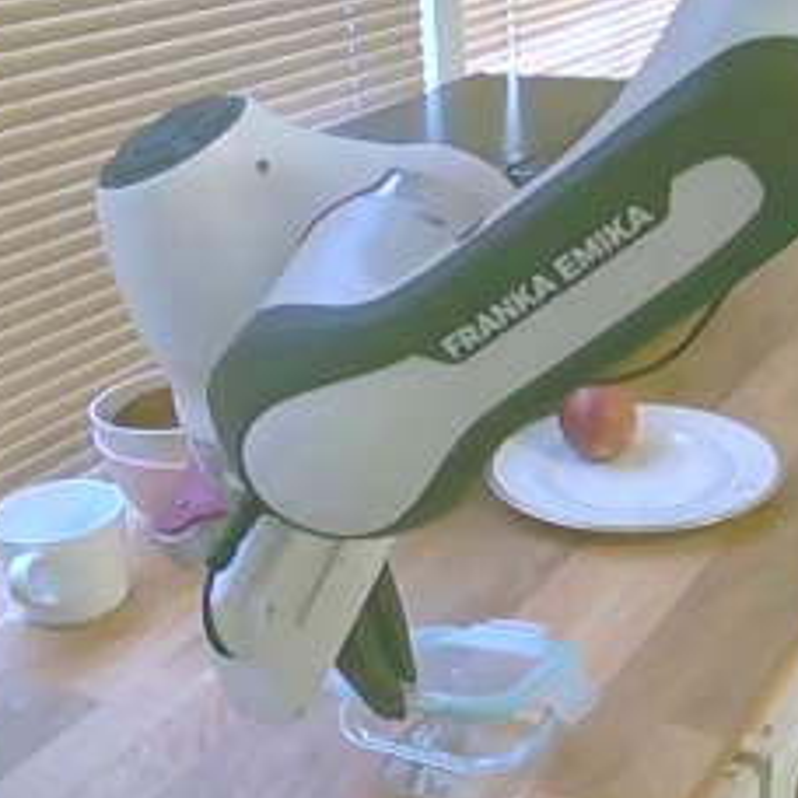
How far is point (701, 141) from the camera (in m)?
0.400
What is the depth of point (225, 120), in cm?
54.4
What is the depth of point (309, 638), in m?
0.646
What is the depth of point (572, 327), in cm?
44.1
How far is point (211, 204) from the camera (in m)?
0.537
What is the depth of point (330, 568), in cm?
66.2
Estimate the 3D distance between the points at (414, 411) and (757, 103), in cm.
14.9
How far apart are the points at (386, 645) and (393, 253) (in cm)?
28.6
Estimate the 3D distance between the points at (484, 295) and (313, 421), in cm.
7.7
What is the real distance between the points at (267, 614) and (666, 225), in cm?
27.9
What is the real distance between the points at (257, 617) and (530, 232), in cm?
25.1
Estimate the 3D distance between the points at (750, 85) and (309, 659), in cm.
35.4
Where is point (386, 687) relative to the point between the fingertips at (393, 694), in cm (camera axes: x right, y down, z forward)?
-0.3, -0.7, -2.4
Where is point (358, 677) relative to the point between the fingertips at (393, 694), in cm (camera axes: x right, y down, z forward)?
-1.8, -1.3, -2.5
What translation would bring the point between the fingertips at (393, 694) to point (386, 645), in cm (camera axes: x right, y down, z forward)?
-0.2, -3.1, -3.6
